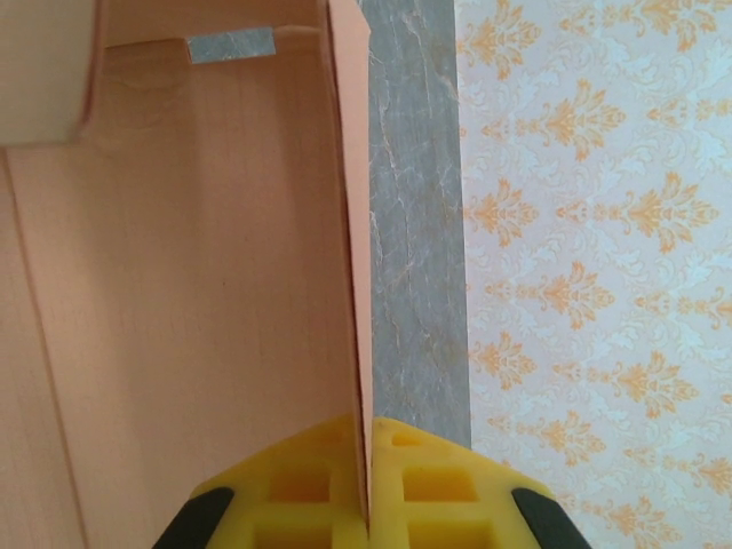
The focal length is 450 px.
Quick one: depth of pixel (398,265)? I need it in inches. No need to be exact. 12 inches.
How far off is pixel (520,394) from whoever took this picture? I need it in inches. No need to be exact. 17 inches.
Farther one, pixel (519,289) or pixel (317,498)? Pixel (519,289).
